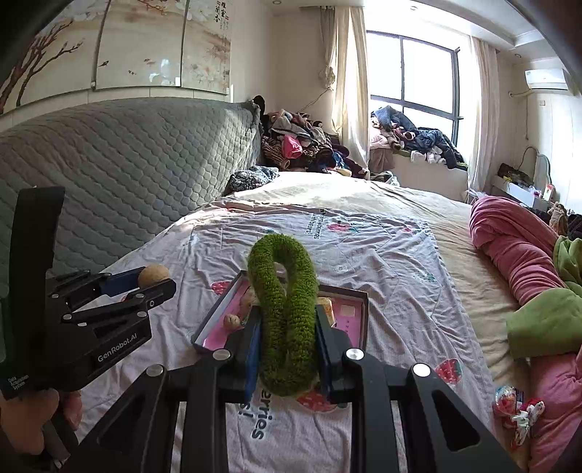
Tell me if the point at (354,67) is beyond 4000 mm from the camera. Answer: No
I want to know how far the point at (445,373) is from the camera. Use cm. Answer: 30.0 cm
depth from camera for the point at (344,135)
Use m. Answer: 2.162 m
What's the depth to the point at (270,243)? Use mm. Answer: 136 mm
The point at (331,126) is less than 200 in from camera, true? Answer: Yes
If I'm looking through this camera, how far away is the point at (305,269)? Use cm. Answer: 12.1 cm
